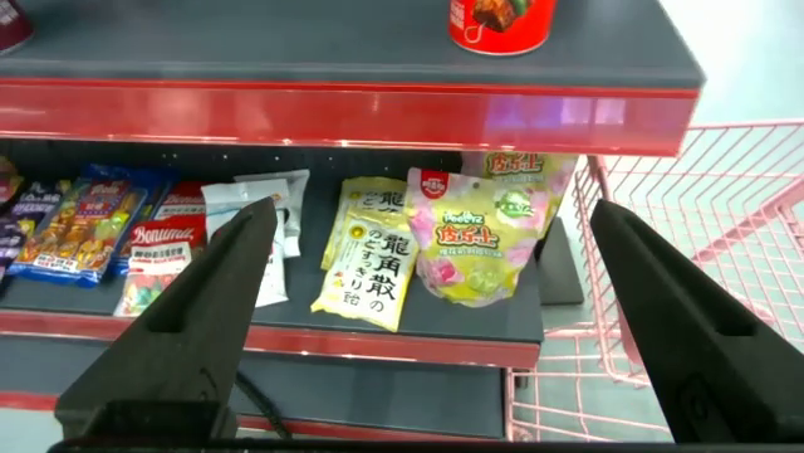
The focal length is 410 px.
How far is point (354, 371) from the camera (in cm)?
95.5
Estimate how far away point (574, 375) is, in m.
0.95
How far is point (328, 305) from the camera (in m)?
0.60
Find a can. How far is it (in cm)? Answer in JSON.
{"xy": [498, 27], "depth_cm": 24.3}
